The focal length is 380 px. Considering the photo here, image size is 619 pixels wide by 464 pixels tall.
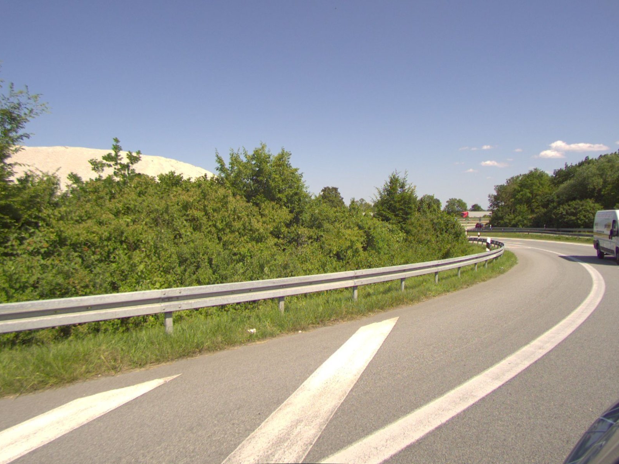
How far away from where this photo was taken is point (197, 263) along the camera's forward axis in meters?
9.44

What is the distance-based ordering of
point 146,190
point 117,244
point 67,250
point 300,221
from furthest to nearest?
point 300,221, point 146,190, point 117,244, point 67,250

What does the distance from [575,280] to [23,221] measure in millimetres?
14464

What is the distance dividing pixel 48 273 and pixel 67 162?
83.1ft

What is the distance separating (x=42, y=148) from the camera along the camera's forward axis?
2797 cm

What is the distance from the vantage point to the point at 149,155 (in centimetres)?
3035

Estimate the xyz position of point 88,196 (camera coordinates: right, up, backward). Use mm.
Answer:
(-5365, 832, -9197)

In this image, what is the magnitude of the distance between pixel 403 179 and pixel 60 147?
2524 cm

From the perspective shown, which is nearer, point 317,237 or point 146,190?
point 146,190

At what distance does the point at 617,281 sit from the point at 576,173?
70874 millimetres

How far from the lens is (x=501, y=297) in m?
9.02

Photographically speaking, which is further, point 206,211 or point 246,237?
point 206,211

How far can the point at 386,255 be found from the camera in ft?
49.7

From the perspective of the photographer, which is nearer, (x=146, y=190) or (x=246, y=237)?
(x=146, y=190)

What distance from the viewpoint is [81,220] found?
8.70 meters

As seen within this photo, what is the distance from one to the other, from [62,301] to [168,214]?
3.59 metres

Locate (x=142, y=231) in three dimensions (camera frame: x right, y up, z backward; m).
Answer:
(-3.82, 0.02, -8.72)

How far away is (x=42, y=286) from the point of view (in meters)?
6.51

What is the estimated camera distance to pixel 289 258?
1127 cm

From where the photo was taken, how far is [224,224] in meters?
10.5

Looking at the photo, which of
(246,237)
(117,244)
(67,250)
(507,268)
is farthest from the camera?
(507,268)

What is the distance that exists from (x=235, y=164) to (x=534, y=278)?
33.9 feet

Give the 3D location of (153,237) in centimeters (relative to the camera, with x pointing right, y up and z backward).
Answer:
(-367, -13, -892)
